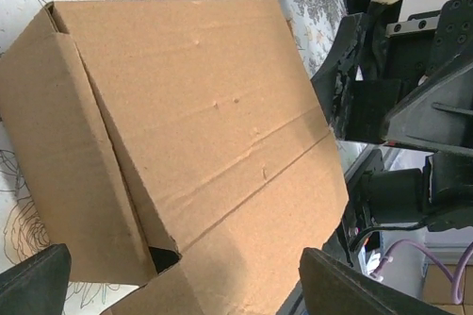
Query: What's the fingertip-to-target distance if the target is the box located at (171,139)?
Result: ~4 cm
